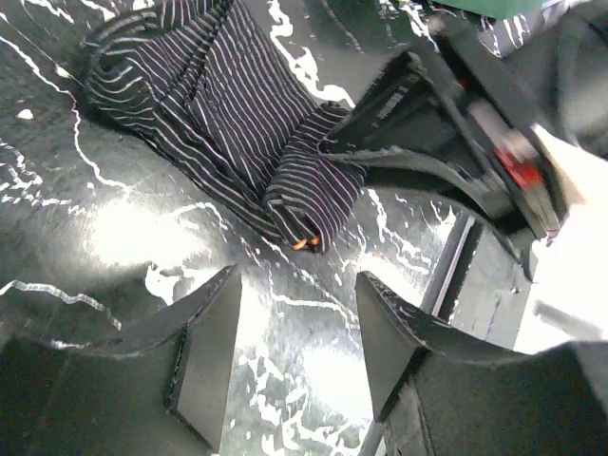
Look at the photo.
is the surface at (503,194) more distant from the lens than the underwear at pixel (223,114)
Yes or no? No
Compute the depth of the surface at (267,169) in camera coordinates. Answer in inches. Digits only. 8.7
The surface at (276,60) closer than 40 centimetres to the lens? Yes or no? Yes
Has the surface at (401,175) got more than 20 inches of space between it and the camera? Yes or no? No
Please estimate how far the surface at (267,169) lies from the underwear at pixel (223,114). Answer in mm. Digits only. 40
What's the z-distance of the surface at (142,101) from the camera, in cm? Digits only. 18.2
